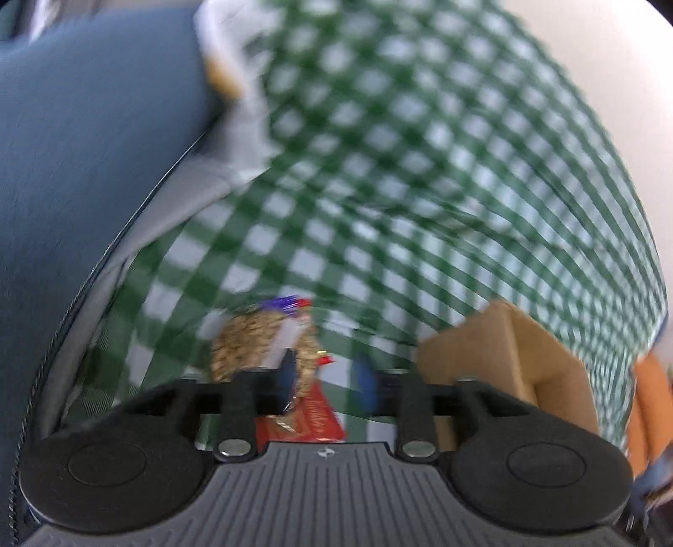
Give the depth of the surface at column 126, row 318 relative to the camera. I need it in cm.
The surface at column 126, row 318 sits about 19.3 cm away.

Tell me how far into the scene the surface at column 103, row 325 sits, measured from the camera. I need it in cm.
Somewhere near 17.7 cm.

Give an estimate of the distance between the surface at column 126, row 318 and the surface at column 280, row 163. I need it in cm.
Somewhere around 30.4 cm.

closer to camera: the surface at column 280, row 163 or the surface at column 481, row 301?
The nearer one is the surface at column 280, row 163.

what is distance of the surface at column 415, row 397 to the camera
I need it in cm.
Approximately 8.6 cm.

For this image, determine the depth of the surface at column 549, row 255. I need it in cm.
54.2 cm from the camera.

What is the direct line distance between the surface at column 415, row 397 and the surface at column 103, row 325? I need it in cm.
Best guess: 20.5 cm.

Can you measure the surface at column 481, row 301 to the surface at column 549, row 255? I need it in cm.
Roughly 22.3 cm in a straight line.

